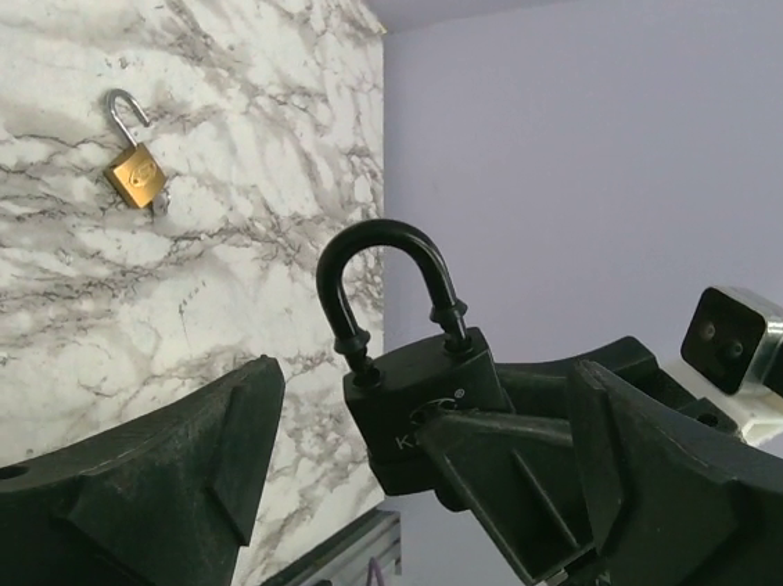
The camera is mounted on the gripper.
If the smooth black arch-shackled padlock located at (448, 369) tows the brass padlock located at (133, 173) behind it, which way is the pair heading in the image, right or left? right
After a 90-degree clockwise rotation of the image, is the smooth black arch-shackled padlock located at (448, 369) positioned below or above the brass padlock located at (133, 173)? below
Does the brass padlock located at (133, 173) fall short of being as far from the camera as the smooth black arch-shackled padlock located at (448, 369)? no
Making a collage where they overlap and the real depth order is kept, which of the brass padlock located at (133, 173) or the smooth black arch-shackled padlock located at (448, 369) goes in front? the smooth black arch-shackled padlock
